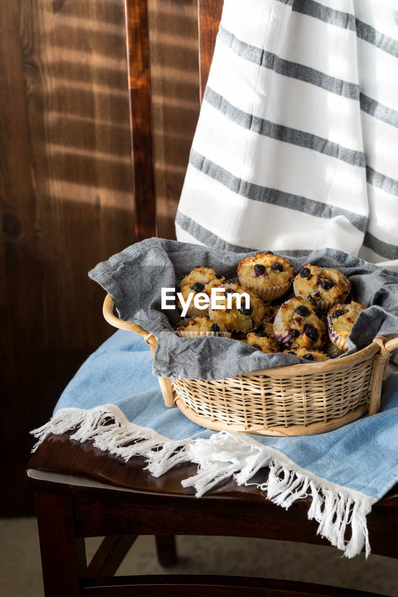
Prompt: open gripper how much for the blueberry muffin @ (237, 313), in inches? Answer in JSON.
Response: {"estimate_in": 2.5}

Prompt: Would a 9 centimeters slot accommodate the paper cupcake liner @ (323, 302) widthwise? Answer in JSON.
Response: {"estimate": true}

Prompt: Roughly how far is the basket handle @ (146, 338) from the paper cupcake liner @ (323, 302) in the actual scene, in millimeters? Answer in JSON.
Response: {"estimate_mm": 211}

